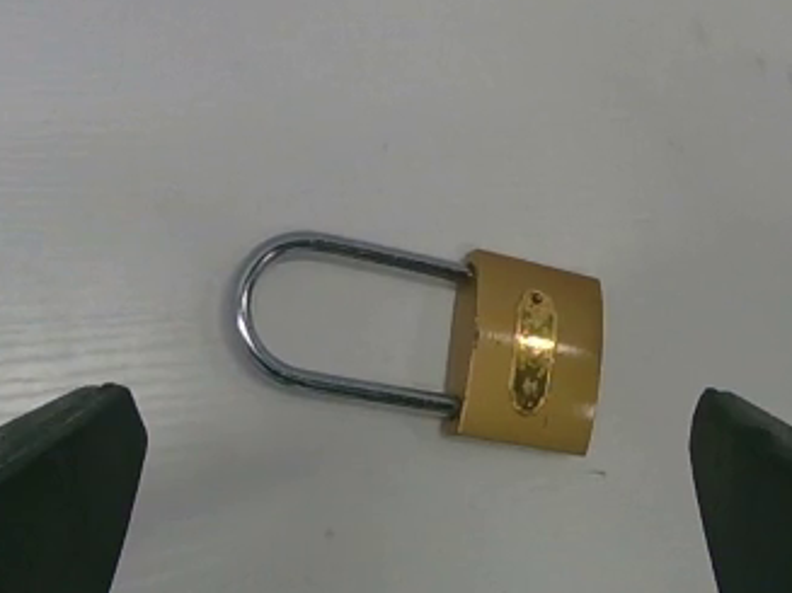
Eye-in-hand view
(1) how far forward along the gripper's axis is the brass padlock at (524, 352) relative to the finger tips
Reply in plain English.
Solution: 8.3 cm or so.
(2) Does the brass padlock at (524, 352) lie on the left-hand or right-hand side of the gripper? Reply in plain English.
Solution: Going by the photo, right.
